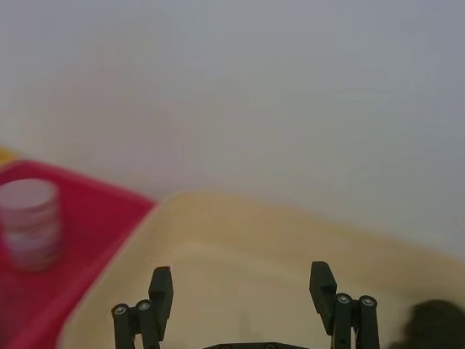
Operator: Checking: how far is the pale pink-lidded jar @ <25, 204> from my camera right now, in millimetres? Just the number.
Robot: 284
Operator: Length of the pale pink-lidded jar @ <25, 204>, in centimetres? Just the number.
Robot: 8.8
